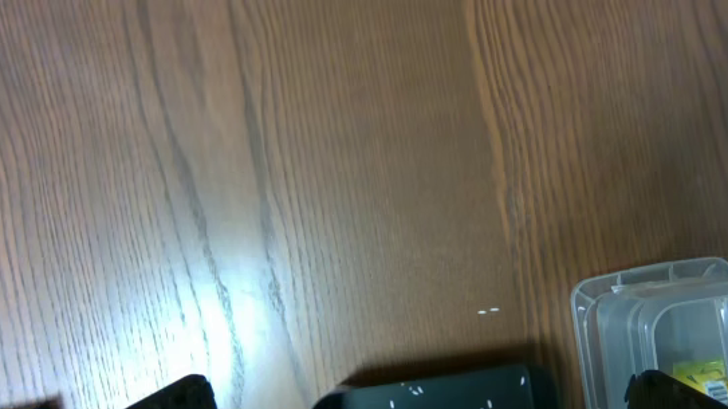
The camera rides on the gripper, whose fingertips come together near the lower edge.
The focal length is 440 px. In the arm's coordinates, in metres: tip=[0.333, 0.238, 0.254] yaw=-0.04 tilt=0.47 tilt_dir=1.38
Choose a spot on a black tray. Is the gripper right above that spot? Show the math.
Black tray: pixel (440, 402)
Where the gripper would land: (393, 286)
Offset right in the image ≈ 0.040 m
Offset up in the image ≈ -0.096 m
Image right, in the arm's axes = (cos(yaw), sin(yaw)) = (cos(-0.04), sin(-0.04)) = (0.999, -0.040)
Image up, in the arm's axes = (-sin(yaw), cos(yaw)) = (0.040, 0.999)
Move = offset right · image right + offset up · image up = 0.040 · (0.999, -0.040) + (-0.096) · (0.040, 0.999) = (0.036, -0.098) m
Target = tip + move = (0.333, 0.238) + (0.036, -0.098) = (0.369, 0.140) m
Distance to move = √(0.036² + (-0.098)²) = 0.104 m
Lined up (within 0.02 m)? 0.104 ≥ 0.02, so no
